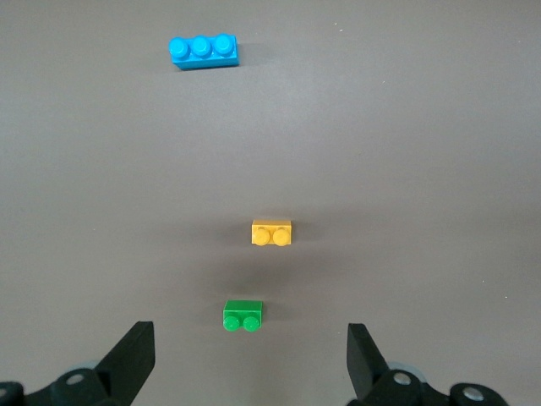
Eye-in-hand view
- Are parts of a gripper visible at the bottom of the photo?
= Yes, two black fingers
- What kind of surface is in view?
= A plain, smooth grey surface
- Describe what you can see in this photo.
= Three toy building bricks, one blue, one yellow and one green, lie spread out on a plain grey surface. Two black gripper fingers reach in from the bottom corners.
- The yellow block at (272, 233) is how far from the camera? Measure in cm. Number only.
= 50.9
